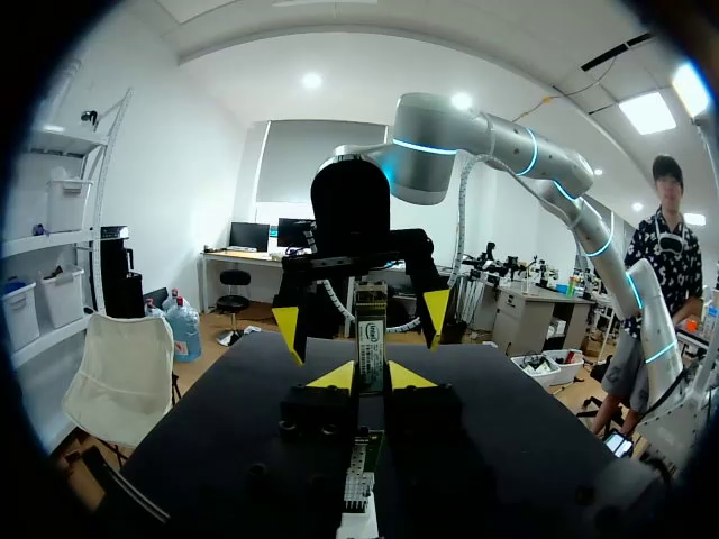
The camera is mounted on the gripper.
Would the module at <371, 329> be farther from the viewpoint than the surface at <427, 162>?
no
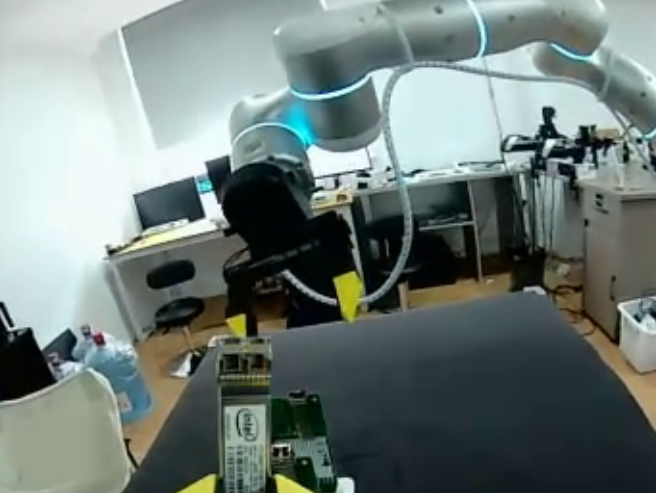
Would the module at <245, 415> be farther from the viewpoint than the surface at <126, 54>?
no
